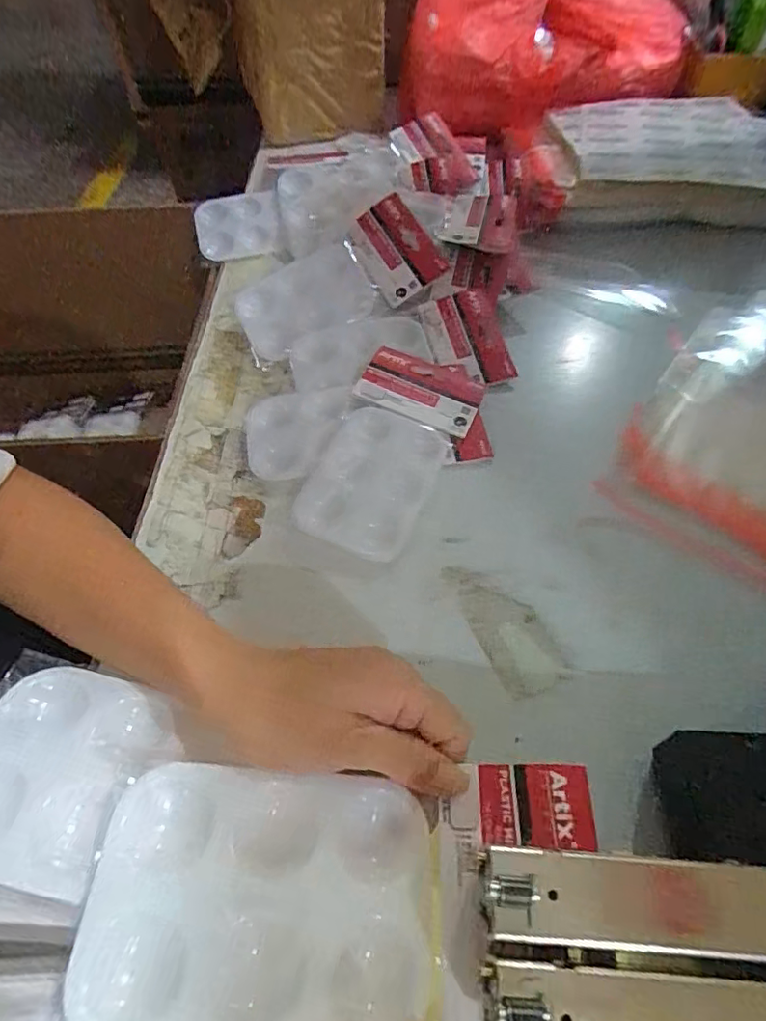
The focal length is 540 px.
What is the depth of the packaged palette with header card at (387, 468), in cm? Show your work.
Opposite edges: (436, 363), (341, 548)
Real span ≈ 16.5 cm
Span in the image = √((436 - 341)² + (548 - 363)²) = 208 px
Distance = focal length · real span / span in the image = 540 · 16.5 / 208 = 42.8 cm
